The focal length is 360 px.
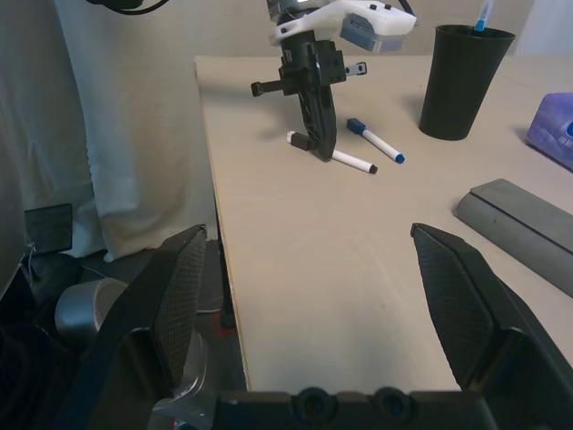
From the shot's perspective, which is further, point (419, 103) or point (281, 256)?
point (419, 103)

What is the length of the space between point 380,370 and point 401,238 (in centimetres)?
12.5

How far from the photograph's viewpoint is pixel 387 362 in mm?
213

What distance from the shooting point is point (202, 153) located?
1267 millimetres

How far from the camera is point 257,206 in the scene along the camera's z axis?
1.086ft

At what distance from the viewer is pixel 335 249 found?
11.42 inches

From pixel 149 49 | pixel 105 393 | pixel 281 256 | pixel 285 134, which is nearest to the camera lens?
pixel 105 393

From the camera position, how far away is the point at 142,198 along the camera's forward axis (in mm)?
1277

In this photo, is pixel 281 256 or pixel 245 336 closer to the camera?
pixel 245 336

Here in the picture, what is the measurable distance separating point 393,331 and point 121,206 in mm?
1231

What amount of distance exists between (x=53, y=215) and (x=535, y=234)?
1439 mm

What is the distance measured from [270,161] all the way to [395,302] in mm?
212

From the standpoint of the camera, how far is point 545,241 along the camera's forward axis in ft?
0.870

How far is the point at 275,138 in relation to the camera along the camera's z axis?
442 millimetres

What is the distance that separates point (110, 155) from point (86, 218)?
320mm

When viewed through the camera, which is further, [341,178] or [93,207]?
[93,207]

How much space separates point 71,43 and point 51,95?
0.195 metres

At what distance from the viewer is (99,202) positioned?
1250 millimetres

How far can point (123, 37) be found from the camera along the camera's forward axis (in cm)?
97.1

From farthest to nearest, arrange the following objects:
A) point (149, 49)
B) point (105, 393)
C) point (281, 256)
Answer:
point (149, 49) → point (281, 256) → point (105, 393)

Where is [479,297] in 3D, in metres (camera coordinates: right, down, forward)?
(0.046, 0.020, 0.086)

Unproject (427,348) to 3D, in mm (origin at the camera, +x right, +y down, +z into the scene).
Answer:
(87, 83, 221)

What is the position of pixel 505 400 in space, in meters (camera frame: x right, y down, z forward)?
(0.049, 0.041, 0.080)
